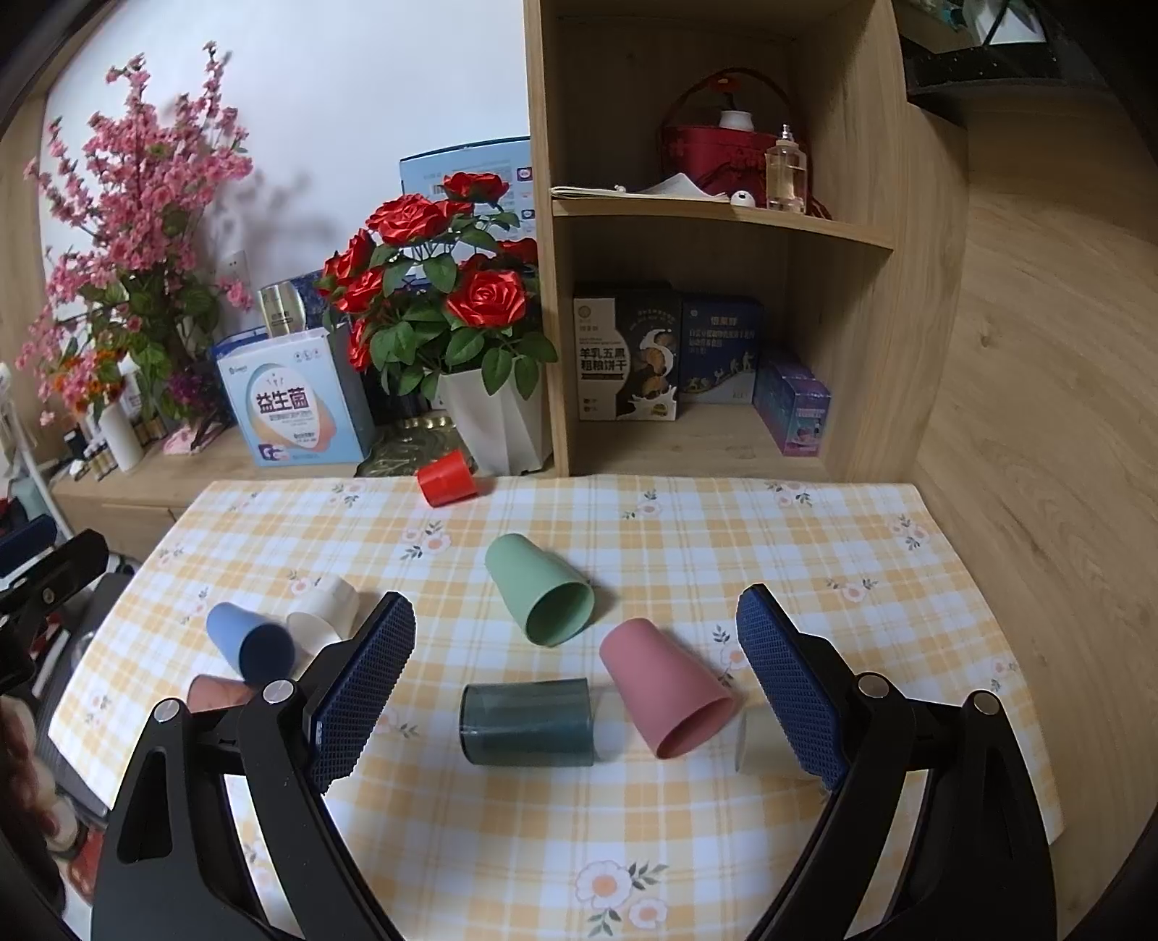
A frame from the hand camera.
Q1. Looking at a see-through print of this image from the printed side, is the blue cup at (259, 648) to the left or right of the pink cup at (673, 697)? Return JSON.
A1. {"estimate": "left"}

Q2. If the red cup at (444, 481) were stacked directly on top of the pink cup at (673, 697), which way would the red cup at (444, 481) have to shift sideways in the image: right or left? Return JSON.
A2. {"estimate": "right"}

Q3. From the camera's spot, on which side of the white cup at (323, 612) should I tell someone to look for the green cup at (544, 622), right or left? Return JSON.
A3. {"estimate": "right"}

Q4. Suppose a depth sensor's output is colored so far things are bright and near things are dark. Which of the red cup at (444, 481) or the white cup at (323, 612) shows up darker? Return JSON.
A4. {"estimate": "the white cup"}

Q5. In a left-to-right scan of the image, is the blue cup at (259, 648) met before or after the midpoint? Return JSON.
A5. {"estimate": "before"}

